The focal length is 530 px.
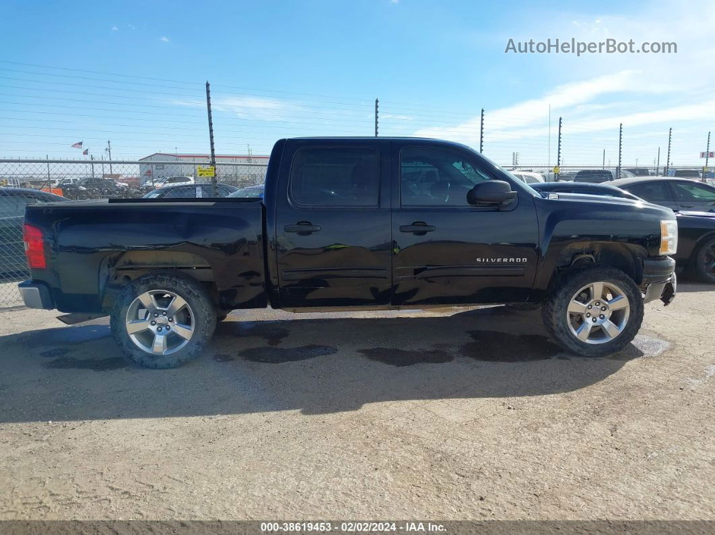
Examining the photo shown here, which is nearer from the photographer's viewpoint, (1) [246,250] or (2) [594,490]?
(2) [594,490]

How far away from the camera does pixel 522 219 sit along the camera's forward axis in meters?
4.60

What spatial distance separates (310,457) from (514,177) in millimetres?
3105

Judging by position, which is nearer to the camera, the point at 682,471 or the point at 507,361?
the point at 682,471

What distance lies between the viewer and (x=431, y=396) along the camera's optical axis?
3.92m

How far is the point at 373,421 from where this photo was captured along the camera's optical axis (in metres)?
3.52

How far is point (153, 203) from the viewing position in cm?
456

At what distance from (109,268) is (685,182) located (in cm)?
1011

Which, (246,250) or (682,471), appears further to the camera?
(246,250)

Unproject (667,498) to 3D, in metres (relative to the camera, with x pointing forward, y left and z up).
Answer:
(2.66, -1.57, -1.17)

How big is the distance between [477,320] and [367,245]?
85.0 inches

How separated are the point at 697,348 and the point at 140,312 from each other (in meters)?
5.09

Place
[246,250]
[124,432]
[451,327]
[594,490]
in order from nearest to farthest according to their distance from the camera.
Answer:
[594,490]
[124,432]
[246,250]
[451,327]

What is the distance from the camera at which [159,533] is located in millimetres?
2424

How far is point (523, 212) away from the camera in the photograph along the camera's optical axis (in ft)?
15.1

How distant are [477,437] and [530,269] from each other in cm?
190

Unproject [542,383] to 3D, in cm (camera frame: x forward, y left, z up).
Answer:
(416, -146, -92)

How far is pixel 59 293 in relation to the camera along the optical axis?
4488 millimetres

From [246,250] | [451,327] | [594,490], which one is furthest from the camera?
[451,327]

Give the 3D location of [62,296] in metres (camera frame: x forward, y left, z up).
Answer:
(4.50, 2.52, -0.25)

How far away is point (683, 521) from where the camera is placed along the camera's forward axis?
2469 millimetres

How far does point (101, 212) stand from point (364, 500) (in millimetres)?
3233

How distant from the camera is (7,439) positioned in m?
3.35
